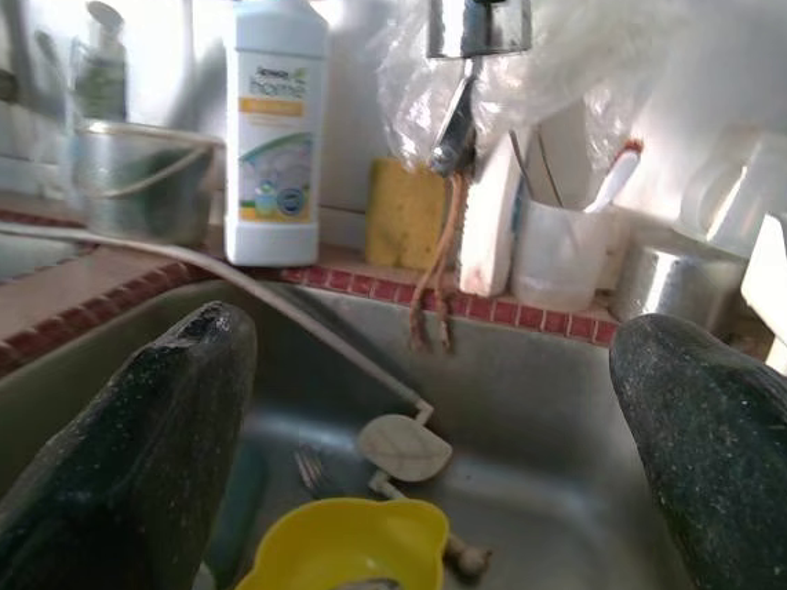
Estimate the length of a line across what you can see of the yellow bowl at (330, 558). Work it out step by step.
Physical size ≈ 10.9 cm
Opposite edges: (260, 547), (442, 577)
Size in pixels = √((442 - 260)² + (577 - 547)²) = 184 px
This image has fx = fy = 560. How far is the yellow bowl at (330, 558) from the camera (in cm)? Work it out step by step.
Depth = focal length · physical size / size in pixels = 560 · 10.9 / 184 = 33.2 cm
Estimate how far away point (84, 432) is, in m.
0.061
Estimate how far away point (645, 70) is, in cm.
32.1
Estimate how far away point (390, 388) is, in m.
0.463
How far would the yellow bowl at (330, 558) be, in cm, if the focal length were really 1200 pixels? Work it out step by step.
Depth = focal length · physical size / size in pixels = 1200 · 10.9 / 184 = 71.1 cm
